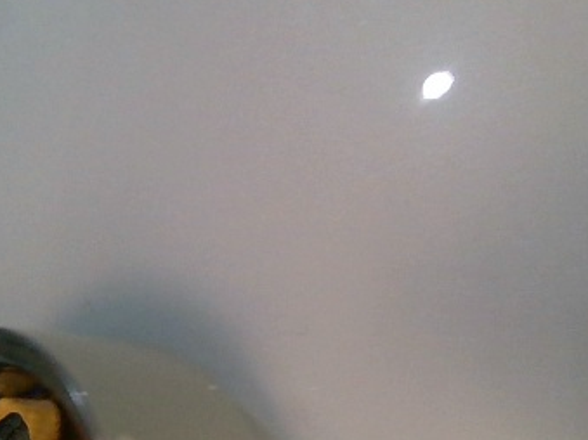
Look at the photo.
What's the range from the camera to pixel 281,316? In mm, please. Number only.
430
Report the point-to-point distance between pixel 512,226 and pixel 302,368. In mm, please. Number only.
145
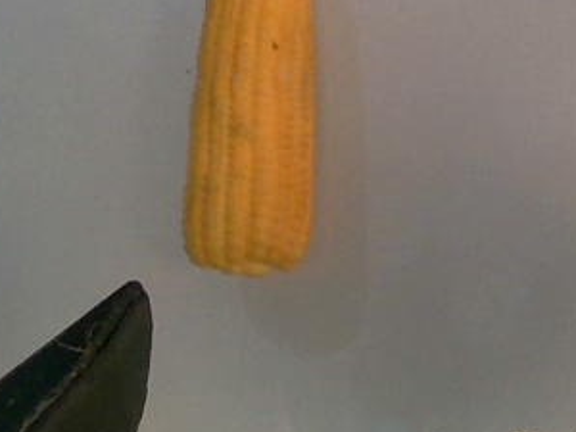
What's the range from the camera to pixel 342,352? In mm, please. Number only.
328
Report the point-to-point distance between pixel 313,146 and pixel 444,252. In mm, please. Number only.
72
